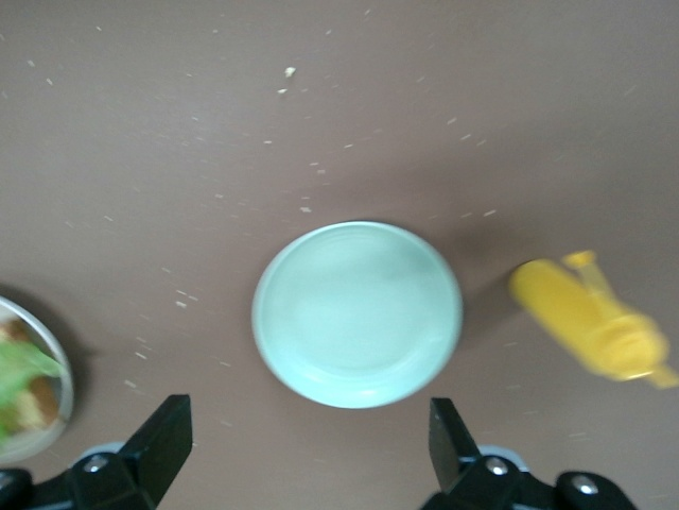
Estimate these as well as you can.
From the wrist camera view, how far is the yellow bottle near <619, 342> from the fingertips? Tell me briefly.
My estimate: 231mm.

